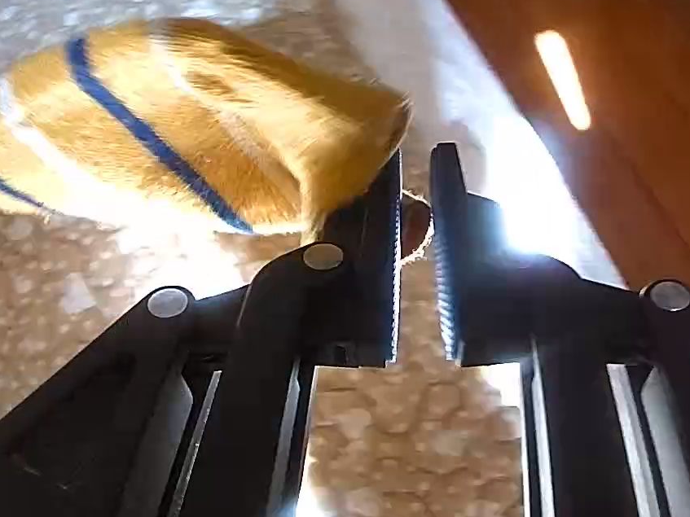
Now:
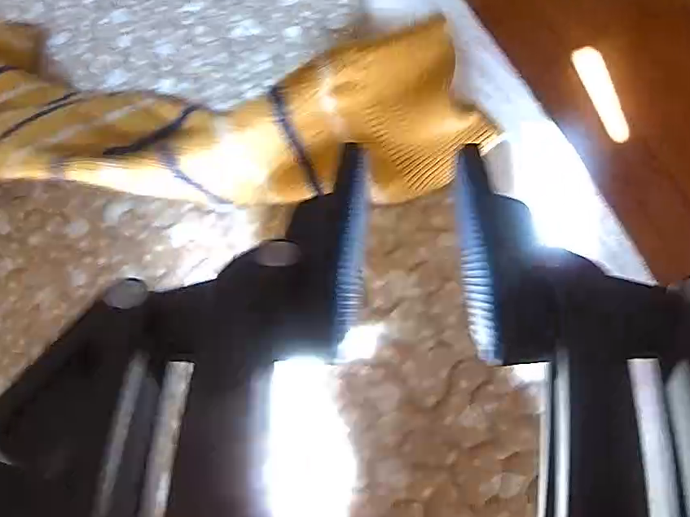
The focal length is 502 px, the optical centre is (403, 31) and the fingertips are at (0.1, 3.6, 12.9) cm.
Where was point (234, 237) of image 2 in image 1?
[185, 246]
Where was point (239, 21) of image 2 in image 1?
[195, 0]
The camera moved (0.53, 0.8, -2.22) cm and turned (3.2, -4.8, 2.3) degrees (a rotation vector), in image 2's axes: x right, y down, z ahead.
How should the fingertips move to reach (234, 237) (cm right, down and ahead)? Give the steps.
Same point in image 1: (185, 246)
Lens distortion: too large to triangulate
Depth by eye: about 20.2 cm
Right of the camera: about -7.6 cm
Down from the camera: about 9.2 cm
Offset = (right, down, depth) - fingertips = (-7.6, 9.2, 20.2) - (0.1, 3.6, 12.9) = (-7.7, 5.6, 7.3) cm
Between the fingers? no
